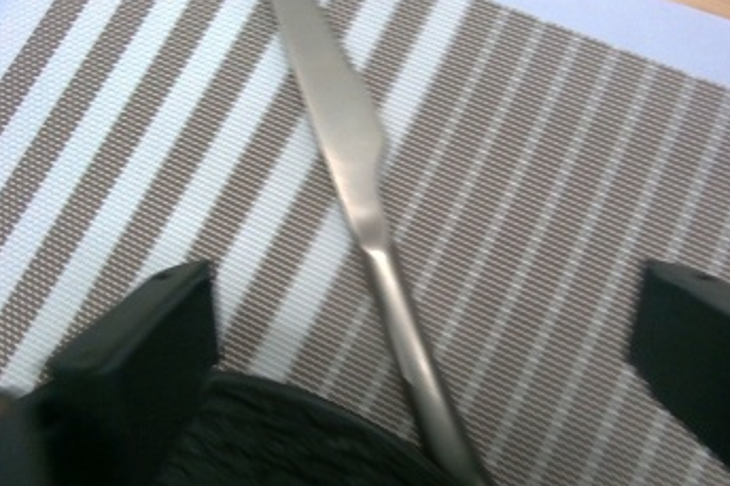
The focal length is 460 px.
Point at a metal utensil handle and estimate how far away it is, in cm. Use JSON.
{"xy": [444, 431], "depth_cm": 12.8}
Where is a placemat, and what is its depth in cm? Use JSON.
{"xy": [126, 160], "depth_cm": 15.0}
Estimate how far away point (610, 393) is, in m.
0.130
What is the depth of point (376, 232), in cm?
14.0
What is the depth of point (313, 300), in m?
0.139
